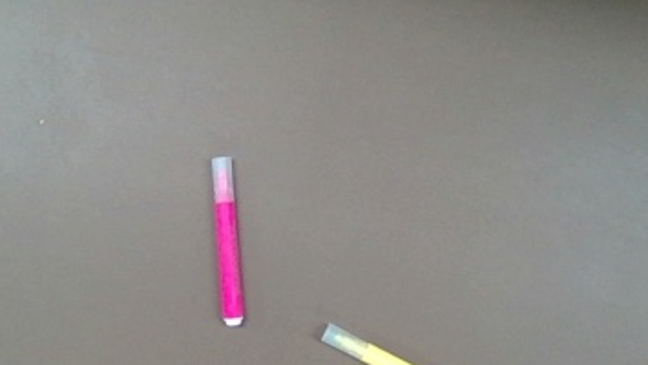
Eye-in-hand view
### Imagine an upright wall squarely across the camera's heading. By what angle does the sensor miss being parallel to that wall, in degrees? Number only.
86

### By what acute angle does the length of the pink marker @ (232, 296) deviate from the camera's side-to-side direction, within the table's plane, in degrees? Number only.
85

